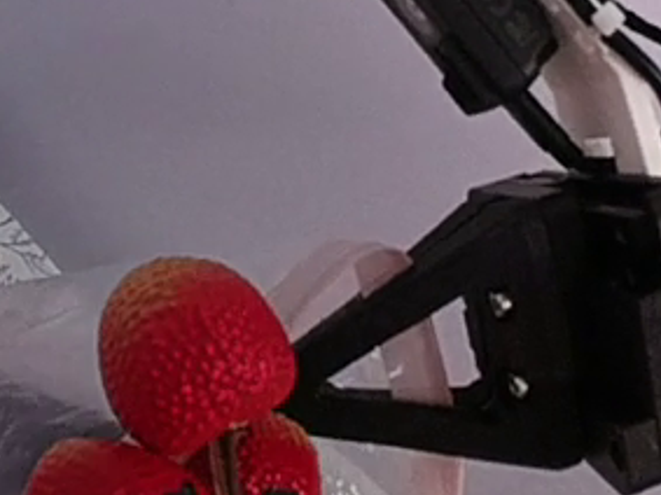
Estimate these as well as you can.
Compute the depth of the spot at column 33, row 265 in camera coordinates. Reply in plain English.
The distance between the lens and the spot at column 33, row 265 is 23.2 inches.
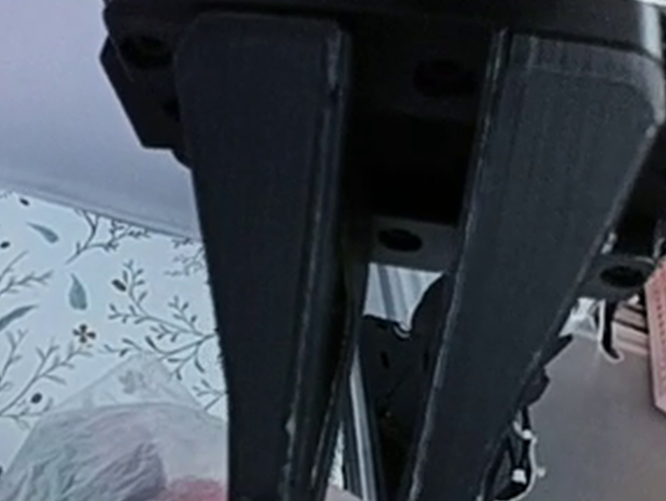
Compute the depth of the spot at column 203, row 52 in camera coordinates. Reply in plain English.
The distance between the lens and the spot at column 203, row 52 is 3.6 inches.
